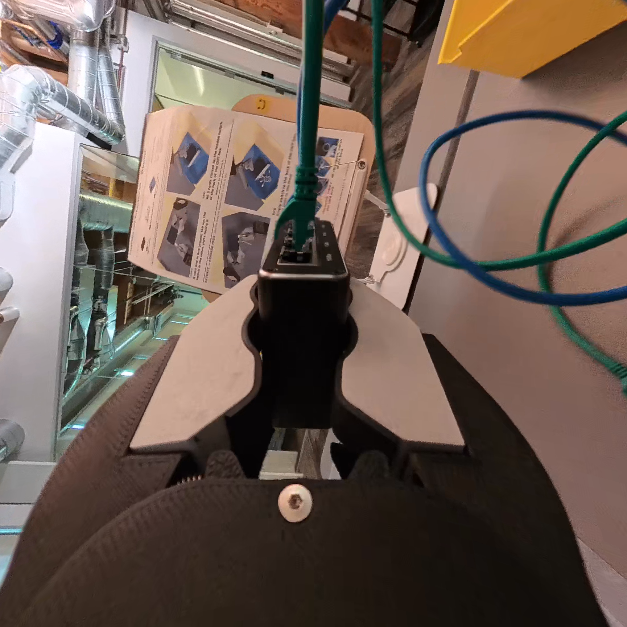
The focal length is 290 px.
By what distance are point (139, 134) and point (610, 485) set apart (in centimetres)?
444.4

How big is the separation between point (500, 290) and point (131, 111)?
174.93 inches

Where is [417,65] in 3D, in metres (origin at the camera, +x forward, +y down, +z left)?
(2.120, -1.868, -0.780)

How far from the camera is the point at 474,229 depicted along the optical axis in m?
0.38

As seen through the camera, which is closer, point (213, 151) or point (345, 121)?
point (345, 121)

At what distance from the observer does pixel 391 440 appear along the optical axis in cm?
6.6

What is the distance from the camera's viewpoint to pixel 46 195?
2208 millimetres

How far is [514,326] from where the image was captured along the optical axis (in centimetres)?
30.4

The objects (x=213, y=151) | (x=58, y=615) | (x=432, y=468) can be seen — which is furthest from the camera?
(x=213, y=151)

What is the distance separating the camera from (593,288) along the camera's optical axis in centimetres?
24.4

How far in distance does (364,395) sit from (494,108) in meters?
0.47

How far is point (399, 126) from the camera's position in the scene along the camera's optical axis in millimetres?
2265

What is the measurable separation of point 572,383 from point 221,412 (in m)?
0.30

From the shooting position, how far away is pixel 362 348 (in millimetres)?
88

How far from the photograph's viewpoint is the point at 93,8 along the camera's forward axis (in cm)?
212.5

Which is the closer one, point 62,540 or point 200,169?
point 62,540

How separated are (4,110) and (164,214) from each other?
259.2cm

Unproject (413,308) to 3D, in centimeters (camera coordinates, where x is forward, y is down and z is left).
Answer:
(47.4, -1.1, -16.1)

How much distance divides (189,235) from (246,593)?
1.673 ft

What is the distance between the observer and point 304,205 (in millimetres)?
104

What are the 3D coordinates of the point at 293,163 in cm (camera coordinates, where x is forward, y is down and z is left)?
(43.5, -23.1, 3.1)

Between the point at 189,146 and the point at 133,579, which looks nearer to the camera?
the point at 133,579

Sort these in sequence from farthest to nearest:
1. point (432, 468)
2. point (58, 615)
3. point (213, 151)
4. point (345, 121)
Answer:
1. point (213, 151)
2. point (345, 121)
3. point (432, 468)
4. point (58, 615)
